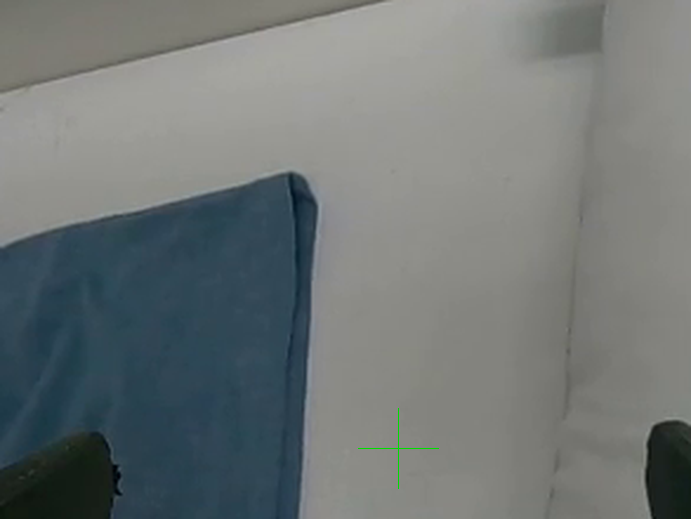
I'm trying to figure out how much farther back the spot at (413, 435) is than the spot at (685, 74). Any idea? 13.9 centimeters
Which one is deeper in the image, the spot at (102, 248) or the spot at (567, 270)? the spot at (102, 248)
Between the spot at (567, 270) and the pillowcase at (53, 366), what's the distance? 32.8 centimeters
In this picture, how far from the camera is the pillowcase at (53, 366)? 60.1 centimeters
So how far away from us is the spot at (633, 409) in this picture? 29.8 centimeters
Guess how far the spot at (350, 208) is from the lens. 57.9 centimeters
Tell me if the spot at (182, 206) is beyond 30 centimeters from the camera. yes
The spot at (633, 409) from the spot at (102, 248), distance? 43.1 centimeters
